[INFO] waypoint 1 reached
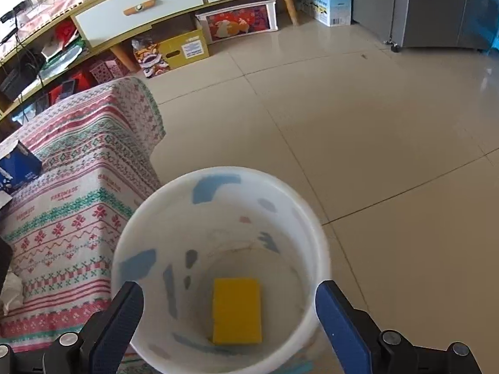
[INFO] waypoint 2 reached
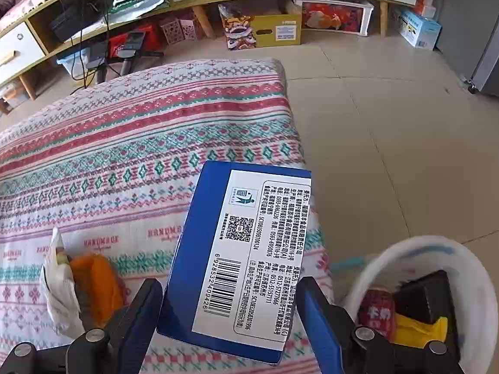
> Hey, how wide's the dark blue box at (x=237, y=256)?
approximately 5.7 centimeters
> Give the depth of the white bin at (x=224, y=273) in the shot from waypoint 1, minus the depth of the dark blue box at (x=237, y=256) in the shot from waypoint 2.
27.1 centimeters
